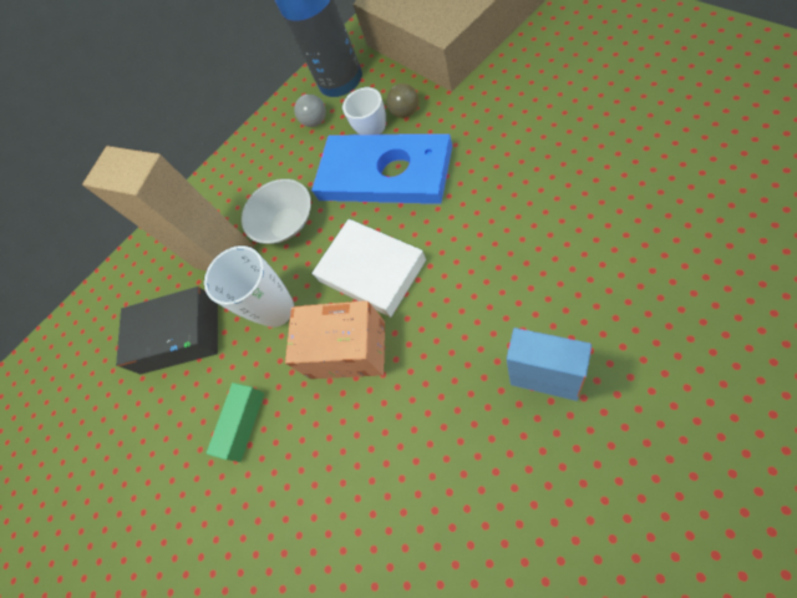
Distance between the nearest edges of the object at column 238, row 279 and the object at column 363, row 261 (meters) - 0.033 m
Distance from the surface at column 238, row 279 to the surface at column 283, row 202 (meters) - 0.129 m
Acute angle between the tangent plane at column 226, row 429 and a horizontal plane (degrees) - 0°
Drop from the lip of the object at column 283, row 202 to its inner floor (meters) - 0.028 m
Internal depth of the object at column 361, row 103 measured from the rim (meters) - 0.039 m
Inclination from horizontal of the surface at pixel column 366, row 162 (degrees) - 0°
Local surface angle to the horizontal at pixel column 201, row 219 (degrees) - 90°
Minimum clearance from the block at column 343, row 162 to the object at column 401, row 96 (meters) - 0.033 m
